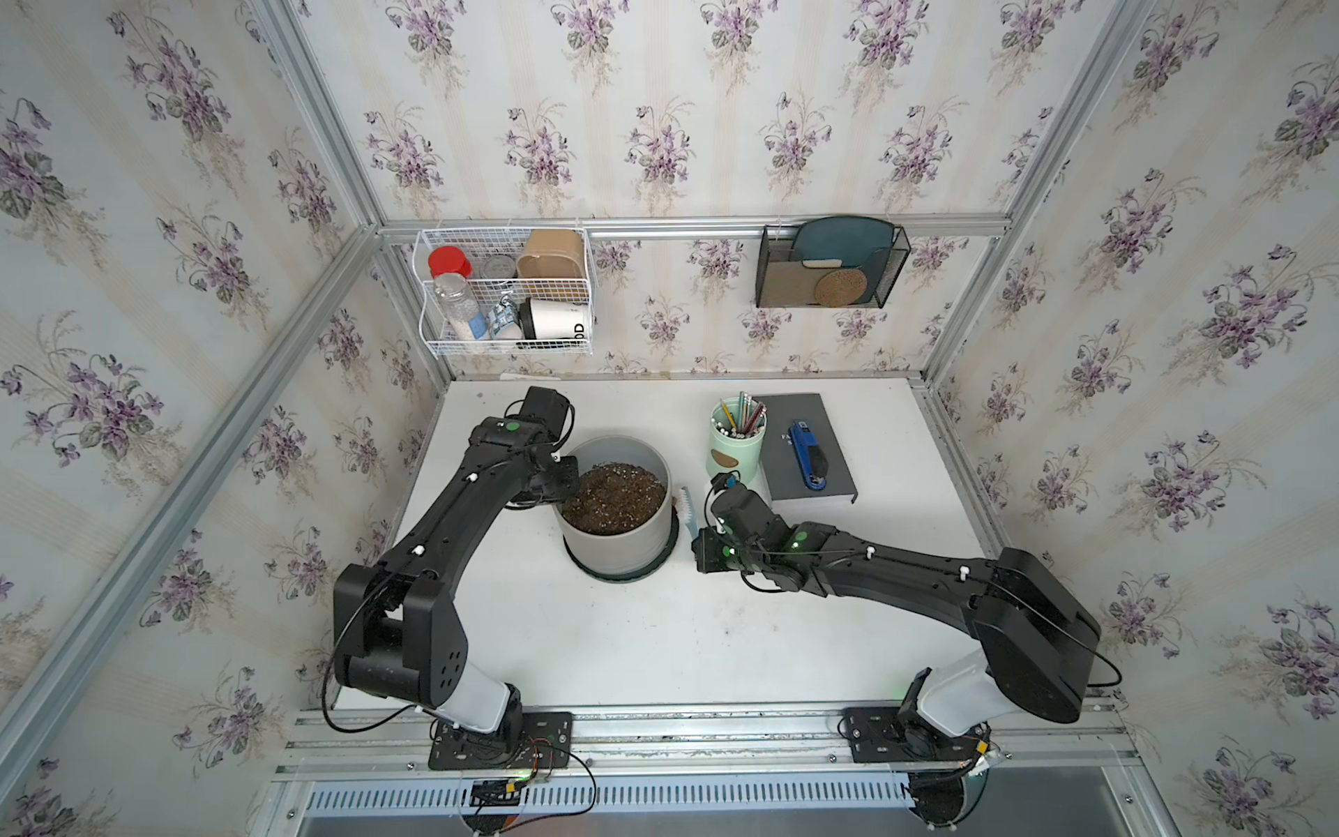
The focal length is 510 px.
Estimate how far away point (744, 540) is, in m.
0.668
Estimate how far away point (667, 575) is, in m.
0.917
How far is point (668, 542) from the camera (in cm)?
91.6
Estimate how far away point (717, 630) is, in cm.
85.5
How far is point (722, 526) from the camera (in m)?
0.676
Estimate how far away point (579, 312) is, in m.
0.950
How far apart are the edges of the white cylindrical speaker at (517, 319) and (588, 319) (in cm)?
12.9
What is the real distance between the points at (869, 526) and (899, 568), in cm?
46.9
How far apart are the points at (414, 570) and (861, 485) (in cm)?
83.6
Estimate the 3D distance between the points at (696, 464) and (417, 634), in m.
0.705
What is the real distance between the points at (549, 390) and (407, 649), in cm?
35.6
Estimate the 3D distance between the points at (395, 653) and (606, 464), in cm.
52.9
